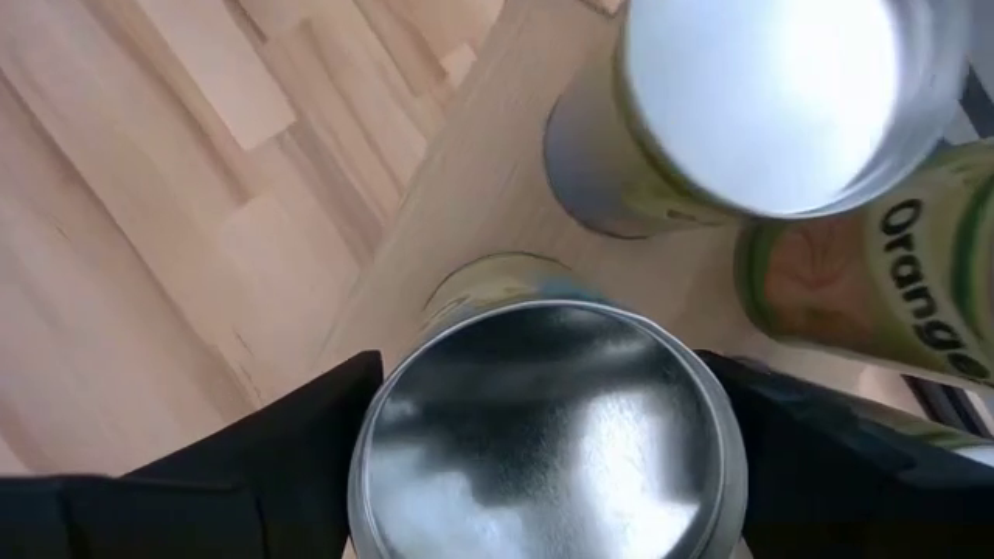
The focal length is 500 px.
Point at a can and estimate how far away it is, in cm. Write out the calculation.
Location: (550, 444)
Edge pixels: (371, 406), (729, 406)
Span in pixels = 729 - 371 = 358 px
Real span ≈ 6.3 cm
Depth = focal length · real span / span in pixels = 500 · 6.3 / 358 = 8.8 cm
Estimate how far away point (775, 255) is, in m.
0.17
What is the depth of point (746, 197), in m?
0.10
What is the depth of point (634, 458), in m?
0.09
